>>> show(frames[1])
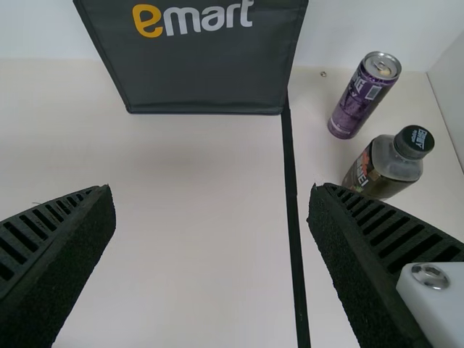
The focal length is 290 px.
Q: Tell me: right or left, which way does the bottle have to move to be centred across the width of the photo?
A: left
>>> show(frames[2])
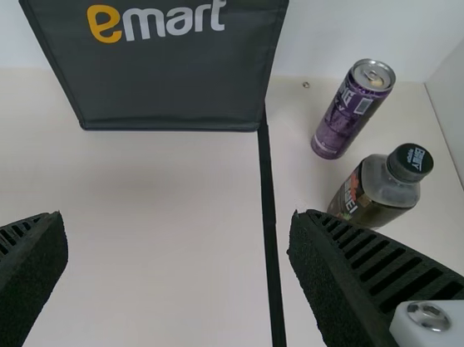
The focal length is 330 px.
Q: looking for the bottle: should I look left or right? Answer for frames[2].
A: right
